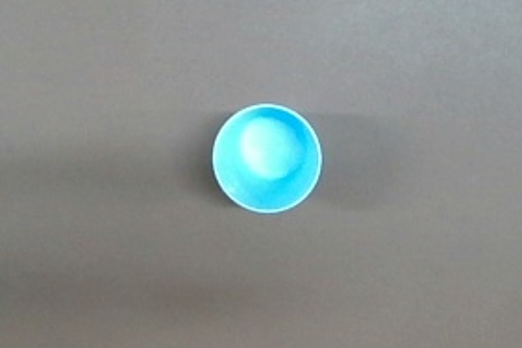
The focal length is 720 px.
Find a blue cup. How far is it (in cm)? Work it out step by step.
Location: (267, 154)
Edges: (213, 158), (321, 158)
Size in pixels = 321 - 213 = 108 px
Actual size: about 8.0 cm
Distance = focal length * actual size / size in pixels = 720 * 8.0 / 108 = 53.3 cm
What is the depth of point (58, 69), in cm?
57.3
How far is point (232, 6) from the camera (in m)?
0.556
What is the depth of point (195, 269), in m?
0.614
